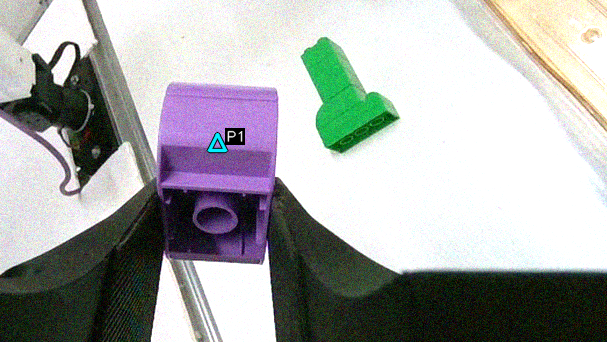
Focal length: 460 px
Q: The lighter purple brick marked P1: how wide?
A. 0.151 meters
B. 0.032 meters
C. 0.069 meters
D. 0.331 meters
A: B.
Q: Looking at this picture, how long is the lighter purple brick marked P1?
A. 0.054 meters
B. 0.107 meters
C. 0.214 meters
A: A.
